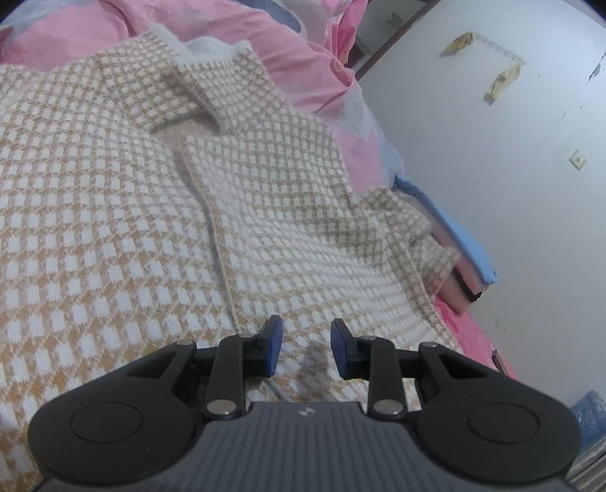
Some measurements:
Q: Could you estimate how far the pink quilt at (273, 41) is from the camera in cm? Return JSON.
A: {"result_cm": 31.1}
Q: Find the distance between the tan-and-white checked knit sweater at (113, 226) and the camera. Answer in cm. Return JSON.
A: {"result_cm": 12.0}
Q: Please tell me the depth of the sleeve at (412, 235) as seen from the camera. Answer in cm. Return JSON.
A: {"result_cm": 35.4}
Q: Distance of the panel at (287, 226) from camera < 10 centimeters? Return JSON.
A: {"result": false}
